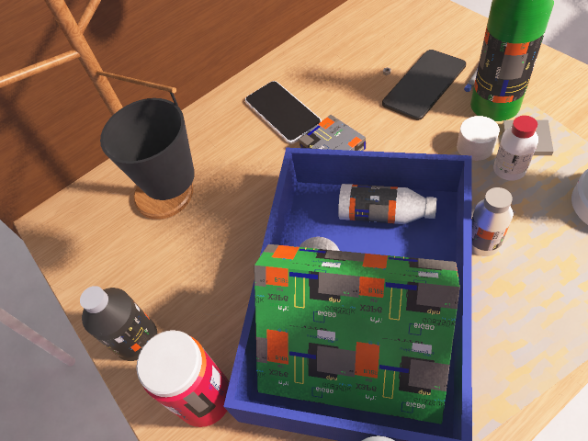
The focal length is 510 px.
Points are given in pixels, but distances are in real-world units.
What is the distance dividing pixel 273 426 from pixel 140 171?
340mm

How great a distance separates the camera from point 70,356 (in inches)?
61.92

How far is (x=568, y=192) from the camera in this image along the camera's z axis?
2.473ft

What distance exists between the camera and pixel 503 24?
2.309 feet

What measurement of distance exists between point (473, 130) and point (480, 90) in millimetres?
77

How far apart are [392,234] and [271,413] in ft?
1.031

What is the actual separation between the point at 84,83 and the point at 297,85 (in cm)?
37.1

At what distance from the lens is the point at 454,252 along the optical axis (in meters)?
0.721

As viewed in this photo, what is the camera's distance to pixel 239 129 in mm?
909

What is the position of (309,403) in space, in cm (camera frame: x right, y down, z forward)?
(1.8, 22.5, 63.3)

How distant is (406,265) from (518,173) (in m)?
0.314

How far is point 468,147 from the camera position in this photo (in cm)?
78.8

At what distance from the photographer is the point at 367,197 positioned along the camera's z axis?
2.385ft

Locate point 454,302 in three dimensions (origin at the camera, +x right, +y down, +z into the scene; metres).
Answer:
(0.158, 0.081, 0.518)

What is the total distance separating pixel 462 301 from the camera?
608mm

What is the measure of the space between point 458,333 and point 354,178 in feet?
0.920

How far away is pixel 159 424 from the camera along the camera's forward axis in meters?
0.644

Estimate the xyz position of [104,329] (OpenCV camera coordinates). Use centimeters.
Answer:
(-23.1, 13.2, 61.3)
